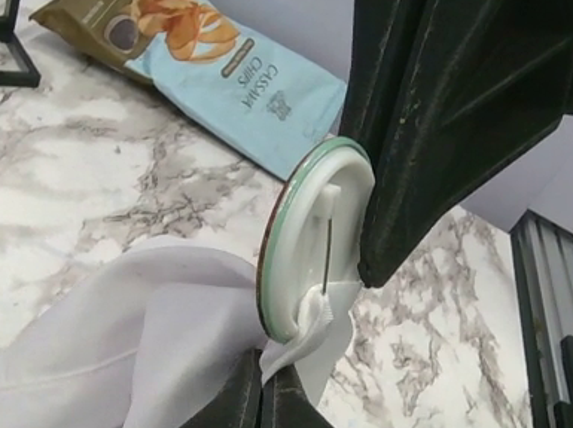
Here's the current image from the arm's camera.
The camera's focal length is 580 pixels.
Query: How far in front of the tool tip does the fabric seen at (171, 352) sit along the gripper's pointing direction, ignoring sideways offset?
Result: 0.5cm
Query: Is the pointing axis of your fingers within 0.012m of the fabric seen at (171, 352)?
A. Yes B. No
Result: B.
